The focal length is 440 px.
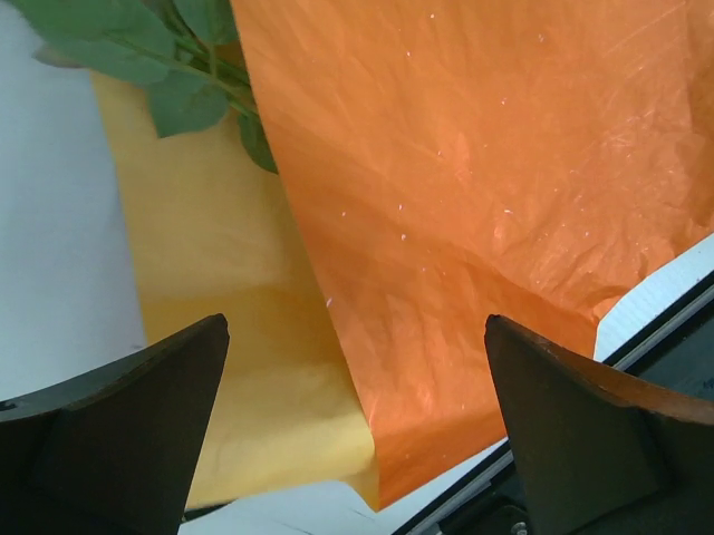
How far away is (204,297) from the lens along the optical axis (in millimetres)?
249

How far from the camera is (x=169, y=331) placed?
25.2 centimetres

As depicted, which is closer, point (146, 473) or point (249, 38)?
point (146, 473)

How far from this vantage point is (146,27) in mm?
164

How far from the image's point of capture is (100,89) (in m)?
0.20

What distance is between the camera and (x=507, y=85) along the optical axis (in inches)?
8.43

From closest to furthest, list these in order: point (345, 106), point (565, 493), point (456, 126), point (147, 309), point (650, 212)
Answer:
point (565, 493) < point (345, 106) < point (456, 126) < point (147, 309) < point (650, 212)

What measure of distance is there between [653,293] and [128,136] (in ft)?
1.13

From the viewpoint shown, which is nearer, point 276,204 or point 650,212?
point 276,204

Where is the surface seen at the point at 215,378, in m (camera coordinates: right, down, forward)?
(-0.045, 0.033, 0.138)

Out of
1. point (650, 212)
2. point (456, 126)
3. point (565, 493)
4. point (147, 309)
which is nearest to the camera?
point (565, 493)

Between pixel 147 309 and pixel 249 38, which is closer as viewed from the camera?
pixel 249 38

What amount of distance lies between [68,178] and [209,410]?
153 millimetres

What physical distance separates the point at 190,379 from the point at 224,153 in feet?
0.45

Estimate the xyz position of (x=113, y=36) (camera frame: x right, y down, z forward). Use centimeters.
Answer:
(-9.0, -8.8, 15.9)

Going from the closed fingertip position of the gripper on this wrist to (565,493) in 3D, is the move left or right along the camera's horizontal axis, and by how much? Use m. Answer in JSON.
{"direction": "right", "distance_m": 0.045}

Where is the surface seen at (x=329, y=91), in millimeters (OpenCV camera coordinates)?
(-13, -79, 189)

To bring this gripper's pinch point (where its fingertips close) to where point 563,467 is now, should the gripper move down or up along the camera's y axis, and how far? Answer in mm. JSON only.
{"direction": "down", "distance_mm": 24}

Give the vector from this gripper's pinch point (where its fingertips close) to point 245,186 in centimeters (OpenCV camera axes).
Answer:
(-5.7, -6.3, 7.7)

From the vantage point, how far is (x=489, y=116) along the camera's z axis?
219mm

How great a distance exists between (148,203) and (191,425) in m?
0.14

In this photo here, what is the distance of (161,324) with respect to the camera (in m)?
0.25

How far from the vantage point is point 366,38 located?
0.18 metres

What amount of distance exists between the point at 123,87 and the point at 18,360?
0.17 metres

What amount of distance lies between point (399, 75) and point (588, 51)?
102mm

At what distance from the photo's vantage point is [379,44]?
188 mm

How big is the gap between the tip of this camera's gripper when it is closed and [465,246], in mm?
119
